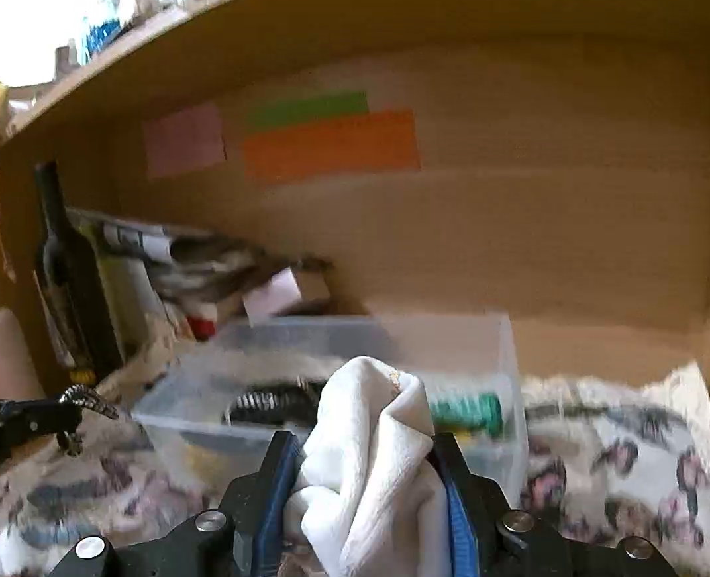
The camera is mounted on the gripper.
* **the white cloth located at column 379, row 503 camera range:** 8 cm.
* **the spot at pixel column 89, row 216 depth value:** 41 cm.
